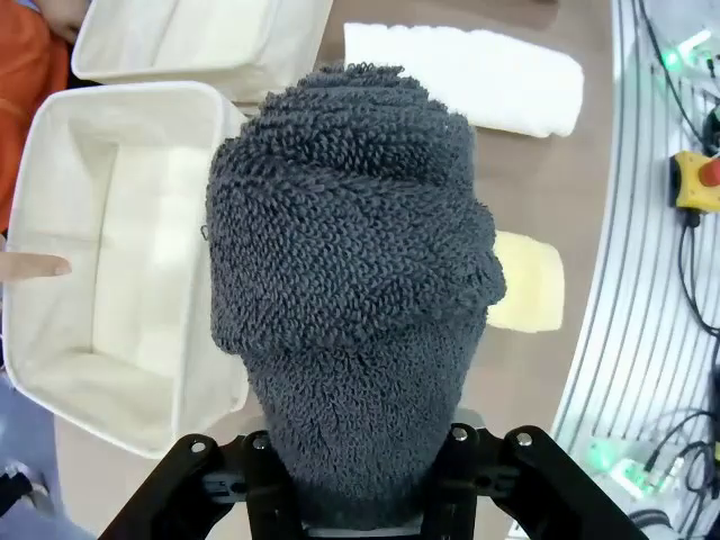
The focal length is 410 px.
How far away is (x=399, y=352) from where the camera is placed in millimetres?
81

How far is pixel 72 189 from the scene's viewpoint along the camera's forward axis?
1.114ft

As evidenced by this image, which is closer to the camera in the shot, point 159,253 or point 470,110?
point 470,110

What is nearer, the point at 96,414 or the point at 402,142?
the point at 402,142

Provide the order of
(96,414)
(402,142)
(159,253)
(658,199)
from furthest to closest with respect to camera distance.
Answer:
(658,199)
(159,253)
(96,414)
(402,142)

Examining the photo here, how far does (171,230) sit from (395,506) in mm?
384

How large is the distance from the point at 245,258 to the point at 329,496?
2.54 inches

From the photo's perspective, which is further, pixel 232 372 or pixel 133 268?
pixel 133 268

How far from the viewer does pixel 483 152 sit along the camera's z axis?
0.37 meters

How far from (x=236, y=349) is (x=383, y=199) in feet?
0.14

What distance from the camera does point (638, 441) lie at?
481mm

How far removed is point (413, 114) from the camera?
0.249 feet

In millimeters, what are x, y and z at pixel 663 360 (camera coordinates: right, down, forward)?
(454, 125, 482)

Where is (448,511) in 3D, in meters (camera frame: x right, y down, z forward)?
(0.020, 0.053, 0.080)

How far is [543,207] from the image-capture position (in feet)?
1.19

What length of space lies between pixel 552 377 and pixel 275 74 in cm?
38.3

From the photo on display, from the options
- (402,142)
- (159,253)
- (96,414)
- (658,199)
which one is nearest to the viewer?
(402,142)

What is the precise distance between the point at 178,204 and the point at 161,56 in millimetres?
192

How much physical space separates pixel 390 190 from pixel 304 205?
1.6 cm

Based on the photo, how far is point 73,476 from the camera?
438 millimetres

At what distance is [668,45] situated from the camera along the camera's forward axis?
45.3cm

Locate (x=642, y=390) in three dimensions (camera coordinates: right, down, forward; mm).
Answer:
(419, 169, 485)

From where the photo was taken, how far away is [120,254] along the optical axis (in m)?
0.41
